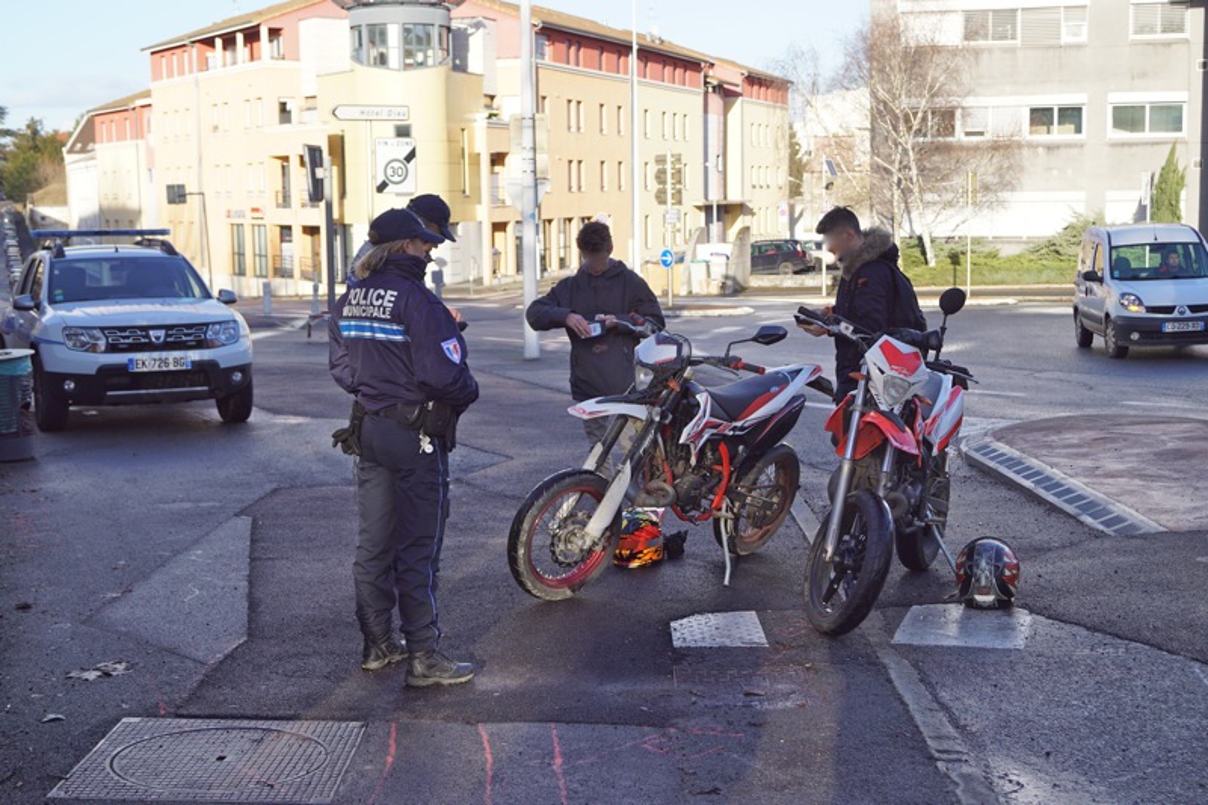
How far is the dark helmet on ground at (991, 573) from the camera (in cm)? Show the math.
Opposite edges: (986, 536), (986, 609)
Actual size: about 32.9 cm
Size in pixels = 609 - 536 = 73 px
Focal length: about 1540 px
Distance from the camera = focal length * actual size / size in pixels = 1540 * 32.9 / 73 = 694.1 cm
